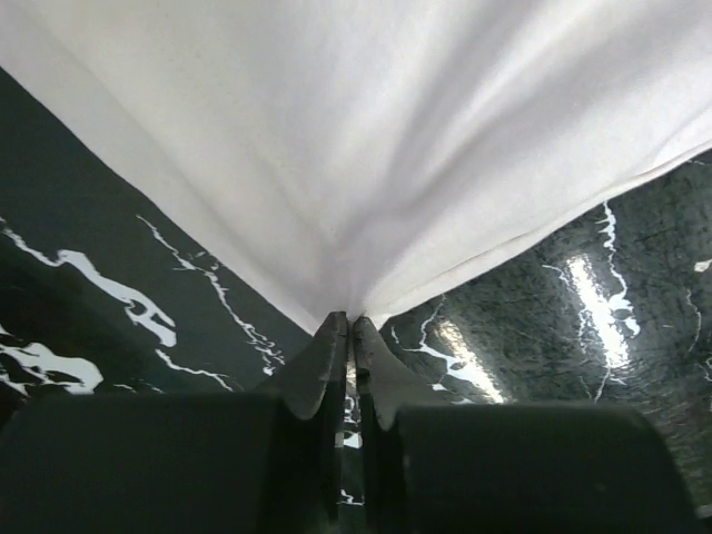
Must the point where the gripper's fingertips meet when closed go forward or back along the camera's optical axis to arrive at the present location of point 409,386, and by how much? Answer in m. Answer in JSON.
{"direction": "back", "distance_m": 0.062}

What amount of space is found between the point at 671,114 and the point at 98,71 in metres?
0.159

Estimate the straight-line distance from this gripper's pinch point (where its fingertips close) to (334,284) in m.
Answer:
0.017

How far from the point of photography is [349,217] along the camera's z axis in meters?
0.142

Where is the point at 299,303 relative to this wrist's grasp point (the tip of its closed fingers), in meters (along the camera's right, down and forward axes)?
(-0.020, -0.007, 0.012)

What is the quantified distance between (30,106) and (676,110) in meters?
0.182

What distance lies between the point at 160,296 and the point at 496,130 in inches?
5.04

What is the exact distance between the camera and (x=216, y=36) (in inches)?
4.38

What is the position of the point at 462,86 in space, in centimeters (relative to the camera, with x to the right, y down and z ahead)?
(2.9, -5.1, 11.9)

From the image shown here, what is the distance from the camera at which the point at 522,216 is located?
0.141 metres

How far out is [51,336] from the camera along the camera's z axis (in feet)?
0.553

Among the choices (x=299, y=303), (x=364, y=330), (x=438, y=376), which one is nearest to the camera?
(x=364, y=330)

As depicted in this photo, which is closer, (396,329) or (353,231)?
(353,231)

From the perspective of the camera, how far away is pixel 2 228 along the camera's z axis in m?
0.141

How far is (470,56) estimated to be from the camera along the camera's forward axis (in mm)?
114

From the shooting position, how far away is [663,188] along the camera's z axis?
0.140 m

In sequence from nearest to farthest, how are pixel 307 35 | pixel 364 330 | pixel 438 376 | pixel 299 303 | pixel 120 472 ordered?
pixel 120 472 < pixel 307 35 < pixel 364 330 < pixel 299 303 < pixel 438 376

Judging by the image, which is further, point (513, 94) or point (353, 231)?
point (353, 231)

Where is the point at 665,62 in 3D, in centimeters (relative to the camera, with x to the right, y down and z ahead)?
(8.2, -5.5, 11.4)

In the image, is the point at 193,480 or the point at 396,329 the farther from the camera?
the point at 396,329

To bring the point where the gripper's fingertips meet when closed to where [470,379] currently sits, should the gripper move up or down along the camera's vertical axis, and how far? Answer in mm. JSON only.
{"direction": "down", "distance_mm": 28}

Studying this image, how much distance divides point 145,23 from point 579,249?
15.0 centimetres

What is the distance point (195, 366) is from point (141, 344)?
0.023m

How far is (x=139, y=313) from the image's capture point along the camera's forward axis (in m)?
0.163

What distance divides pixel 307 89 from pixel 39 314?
132 millimetres

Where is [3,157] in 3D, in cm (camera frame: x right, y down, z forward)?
(-10.6, -3.4, 12.8)

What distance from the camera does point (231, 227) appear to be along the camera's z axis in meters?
0.143
